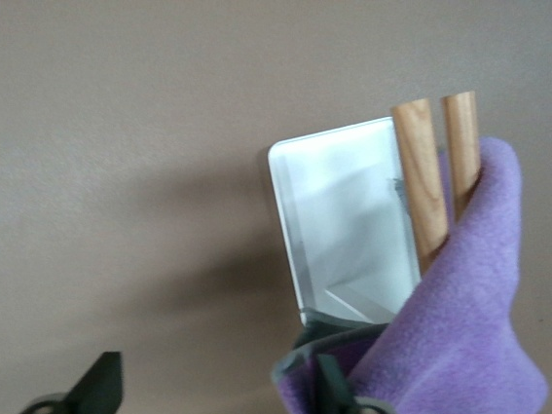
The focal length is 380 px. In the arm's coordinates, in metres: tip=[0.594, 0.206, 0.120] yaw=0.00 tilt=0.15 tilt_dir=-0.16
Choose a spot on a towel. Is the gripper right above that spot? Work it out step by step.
Towel: at (474, 330)
Where the gripper would land: (205, 301)
Error right in the picture ≈ 0.102 m
Error up in the picture ≈ 0.023 m (measured parallel to the ground, though from here the point appears below the landing spot)
Picture right, in the arm's axes = (cos(yaw), sin(yaw)) = (cos(0.00), sin(0.00)) = (1.000, 0.000)
Picture up, in the arm's axes = (-sin(yaw), cos(yaw)) = (0.000, 1.000)
Move = error right × picture right + error up × picture up = 0.102 × (1.000, 0.000) + 0.023 × (0.000, 1.000) = (0.102, 0.023) m
Goal = tip + move = (0.594, 0.206) + (0.102, 0.023) = (0.696, 0.229) m
Distance to move = √(0.102² + 0.023²) = 0.105 m
Lined up (within 0.02 m)? 0.105 ≥ 0.02, so no
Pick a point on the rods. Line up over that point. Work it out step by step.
Rods: at (420, 175)
Where the gripper would land: (205, 301)
Error right in the picture ≈ 0.087 m
Error up in the picture ≈ 0.087 m
Picture right, in the arm's axes = (cos(yaw), sin(yaw)) = (cos(0.00), sin(0.00)) = (1.000, 0.000)
Picture up, in the arm's axes = (-sin(yaw), cos(yaw)) = (0.000, 1.000)
Move = error right × picture right + error up × picture up = 0.087 × (1.000, 0.000) + 0.087 × (0.000, 1.000) = (0.087, 0.087) m
Goal = tip + move = (0.594, 0.206) + (0.087, 0.087) = (0.681, 0.293) m
Distance to move = √(0.087² + 0.087²) = 0.123 m
Lined up before moving (within 0.02 m)? 0.123 ≥ 0.02, so no
